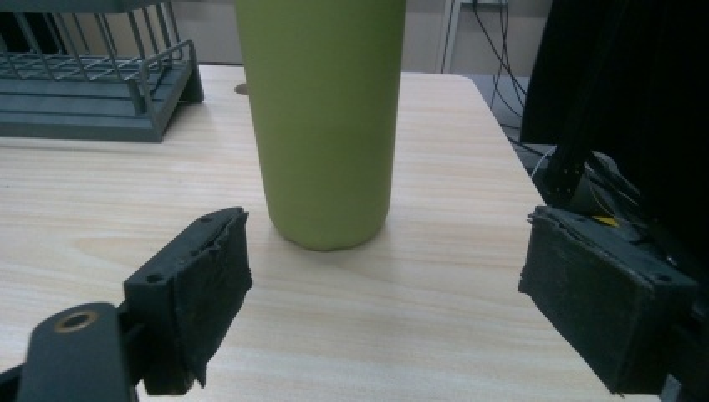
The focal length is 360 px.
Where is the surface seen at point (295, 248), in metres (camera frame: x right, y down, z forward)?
(-0.032, 0.026, 0.198)

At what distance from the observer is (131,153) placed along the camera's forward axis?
0.280 meters

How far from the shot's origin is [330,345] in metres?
0.152

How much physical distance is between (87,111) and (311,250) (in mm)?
243

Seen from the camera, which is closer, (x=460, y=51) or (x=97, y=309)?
(x=97, y=309)

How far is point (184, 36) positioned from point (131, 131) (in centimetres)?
152.1

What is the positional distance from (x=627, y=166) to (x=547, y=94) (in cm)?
35.5

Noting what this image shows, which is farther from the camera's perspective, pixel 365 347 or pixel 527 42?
pixel 527 42

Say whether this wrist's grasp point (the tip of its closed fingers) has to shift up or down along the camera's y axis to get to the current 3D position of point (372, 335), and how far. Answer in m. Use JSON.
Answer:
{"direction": "down", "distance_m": 0.051}

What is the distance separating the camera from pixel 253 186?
0.247 m

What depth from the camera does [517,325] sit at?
16.2 cm

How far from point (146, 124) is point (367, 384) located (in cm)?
26.4

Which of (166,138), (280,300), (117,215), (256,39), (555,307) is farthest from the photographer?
(166,138)

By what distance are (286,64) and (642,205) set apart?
4.524 ft

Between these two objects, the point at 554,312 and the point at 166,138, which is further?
the point at 166,138

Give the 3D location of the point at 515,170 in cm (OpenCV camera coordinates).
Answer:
(12.2, -2.3, 27.3)

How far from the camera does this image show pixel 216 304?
79 mm

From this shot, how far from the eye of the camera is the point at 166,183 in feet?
0.811

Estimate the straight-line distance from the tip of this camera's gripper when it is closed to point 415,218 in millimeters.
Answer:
114

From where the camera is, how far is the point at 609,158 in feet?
4.194

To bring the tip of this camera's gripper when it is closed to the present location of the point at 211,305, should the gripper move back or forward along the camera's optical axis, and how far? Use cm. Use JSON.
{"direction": "back", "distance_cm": 3.6}

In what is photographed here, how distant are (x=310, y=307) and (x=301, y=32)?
11.5 cm

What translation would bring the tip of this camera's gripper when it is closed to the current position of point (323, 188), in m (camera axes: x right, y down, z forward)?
(-0.023, -0.012, 0.058)

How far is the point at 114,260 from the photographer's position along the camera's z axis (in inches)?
7.37

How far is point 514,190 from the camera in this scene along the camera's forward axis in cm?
25.1

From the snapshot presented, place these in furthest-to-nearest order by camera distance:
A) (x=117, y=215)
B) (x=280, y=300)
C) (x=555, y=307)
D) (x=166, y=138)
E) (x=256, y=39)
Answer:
(x=166, y=138)
(x=117, y=215)
(x=280, y=300)
(x=256, y=39)
(x=555, y=307)

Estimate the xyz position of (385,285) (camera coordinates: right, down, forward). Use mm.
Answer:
(16, 42, 179)
